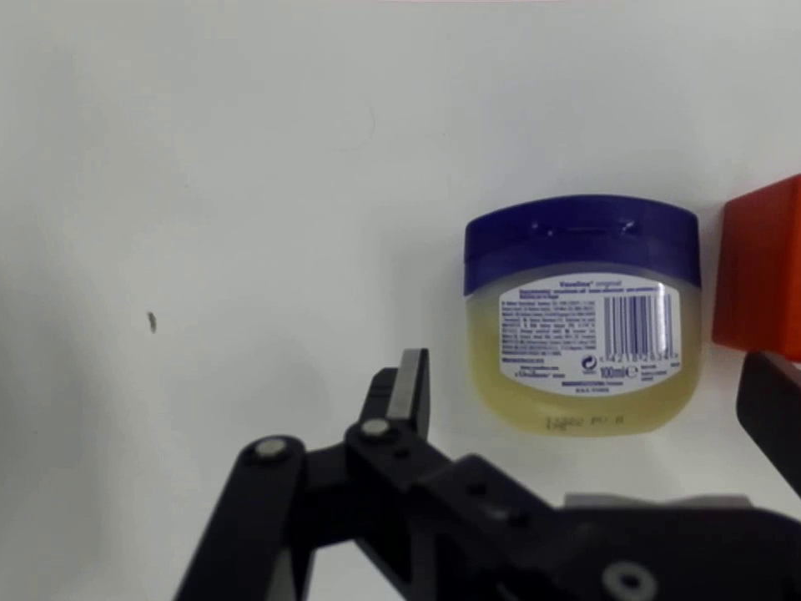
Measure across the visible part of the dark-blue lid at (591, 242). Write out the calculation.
Physical span ≈ 6.7 cm
Edges: (465, 246), (697, 239)
Span in the image = √((697 - 465)² + (246 - 239)²) = 232 px
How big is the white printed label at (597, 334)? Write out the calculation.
Physical span ≈ 5.0 cm
Edges: (501, 334), (680, 334)
Span in the image = 680 - 501 = 179 px
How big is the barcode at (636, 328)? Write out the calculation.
Physical span ≈ 1.9 cm
Edges: (604, 330), (671, 326)
Span in the image = √((671 - 604)² + (330 - 326)²) = 67 px
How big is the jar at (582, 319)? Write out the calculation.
Physical span ≈ 6.8 cm
Edges: (582, 195), (582, 435)
Span in the image = 435 - 195 = 240 px
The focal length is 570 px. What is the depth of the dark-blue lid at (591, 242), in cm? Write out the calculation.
Distance from the camera = focal length · physical span / span in the image = 570 · 6.7 / 232 = 16.5 cm
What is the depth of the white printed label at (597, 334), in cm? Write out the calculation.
Distance from the camera = focal length · physical span / span in the image = 570 · 5.0 / 179 = 15.9 cm
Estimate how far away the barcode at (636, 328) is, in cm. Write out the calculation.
Distance from the camera = focal length · physical span / span in the image = 570 · 1.9 / 67 = 16.2 cm
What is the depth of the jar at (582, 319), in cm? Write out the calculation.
Distance from the camera = focal length · physical span / span in the image = 570 · 6.8 / 240 = 16.1 cm
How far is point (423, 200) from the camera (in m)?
0.20
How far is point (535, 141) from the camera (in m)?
0.20
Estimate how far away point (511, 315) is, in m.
0.16
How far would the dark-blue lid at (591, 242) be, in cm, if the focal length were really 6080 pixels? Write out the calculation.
Distance from the camera = focal length · physical span / span in the image = 6080 · 6.7 / 232 = 175.6 cm
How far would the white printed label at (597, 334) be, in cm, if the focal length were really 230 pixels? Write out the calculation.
Distance from the camera = focal length · physical span / span in the image = 230 · 5.0 / 179 = 6.4 cm
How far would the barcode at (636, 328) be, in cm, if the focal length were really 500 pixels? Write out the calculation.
Distance from the camera = focal length · physical span / span in the image = 500 · 1.9 / 67 = 14.2 cm
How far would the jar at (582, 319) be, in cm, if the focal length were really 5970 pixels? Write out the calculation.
Distance from the camera = focal length · physical span / span in the image = 5970 · 6.8 / 240 = 169.2 cm
